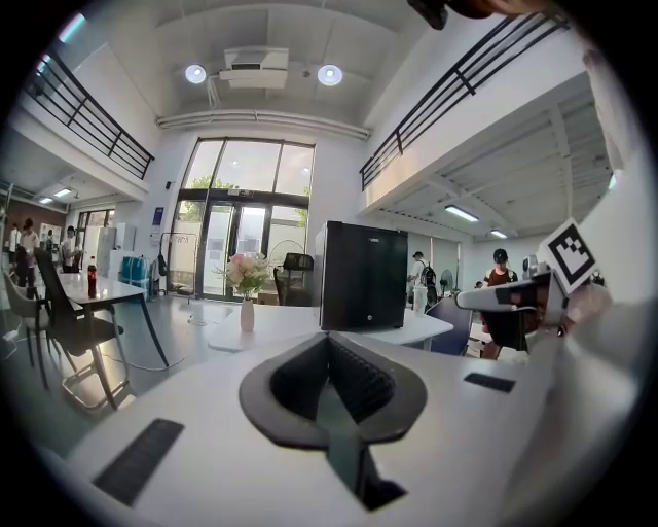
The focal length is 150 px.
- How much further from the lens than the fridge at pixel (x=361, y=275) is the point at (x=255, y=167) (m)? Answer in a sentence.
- Behind the fridge at pixel (x=361, y=275), at a greater camera distance, sits the point at (x=255, y=167), by 2.92 m.
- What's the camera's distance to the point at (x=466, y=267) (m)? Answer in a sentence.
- The point at (x=466, y=267) has a depth from the camera of 5.13 m.
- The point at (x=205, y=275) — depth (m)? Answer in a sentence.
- Along the camera's viewing axis, the point at (x=205, y=275) is 3.15 m out.
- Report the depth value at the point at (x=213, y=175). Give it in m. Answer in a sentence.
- The estimated depth of the point at (x=213, y=175) from the camera is 3.21 m.
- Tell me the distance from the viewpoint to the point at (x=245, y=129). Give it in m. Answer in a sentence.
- Seen from the camera, the point at (x=245, y=129) lies at a depth of 3.20 m.
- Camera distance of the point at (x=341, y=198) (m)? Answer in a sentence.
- The point at (x=341, y=198) lies at roughly 3.89 m from the camera.
